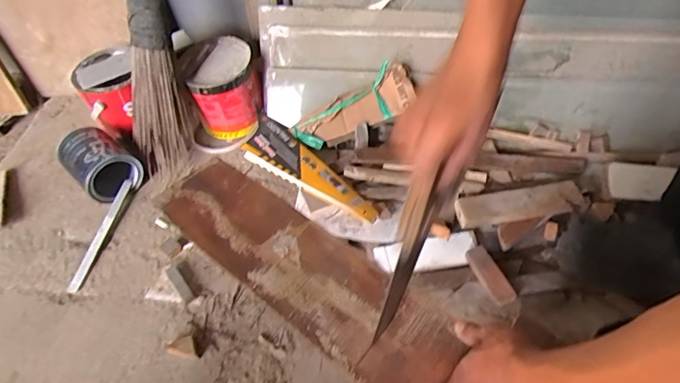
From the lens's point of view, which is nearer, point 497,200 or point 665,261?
point 665,261

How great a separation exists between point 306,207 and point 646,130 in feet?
2.233

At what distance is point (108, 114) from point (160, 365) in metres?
0.509

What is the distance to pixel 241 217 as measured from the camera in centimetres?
56.3

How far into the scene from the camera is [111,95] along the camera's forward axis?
2.783ft

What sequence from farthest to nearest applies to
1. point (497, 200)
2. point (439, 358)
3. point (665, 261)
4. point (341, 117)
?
point (341, 117) > point (497, 200) > point (665, 261) > point (439, 358)

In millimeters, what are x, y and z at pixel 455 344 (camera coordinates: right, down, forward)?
(119, 158, 447)

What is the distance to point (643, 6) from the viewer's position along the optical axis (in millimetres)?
795

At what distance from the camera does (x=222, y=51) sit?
90.1cm

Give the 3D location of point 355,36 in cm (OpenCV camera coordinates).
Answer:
(3.1, -32.0, 89.1)

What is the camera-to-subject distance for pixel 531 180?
2.771 ft

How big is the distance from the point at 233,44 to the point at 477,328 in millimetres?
739

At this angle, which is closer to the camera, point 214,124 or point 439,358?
point 439,358

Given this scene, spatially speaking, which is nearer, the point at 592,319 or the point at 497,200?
the point at 592,319

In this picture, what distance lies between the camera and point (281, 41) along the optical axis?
90.0 cm

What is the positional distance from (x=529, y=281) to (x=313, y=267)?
0.400 m

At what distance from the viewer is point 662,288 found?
25.85 inches

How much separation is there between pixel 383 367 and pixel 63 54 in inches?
38.93

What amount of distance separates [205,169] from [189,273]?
0.807 feet

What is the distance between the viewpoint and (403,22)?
2.851 ft

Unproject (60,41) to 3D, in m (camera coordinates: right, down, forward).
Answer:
(-0.612, -0.329, 0.948)

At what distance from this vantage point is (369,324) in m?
0.464

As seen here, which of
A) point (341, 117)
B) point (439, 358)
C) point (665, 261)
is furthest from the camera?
point (341, 117)
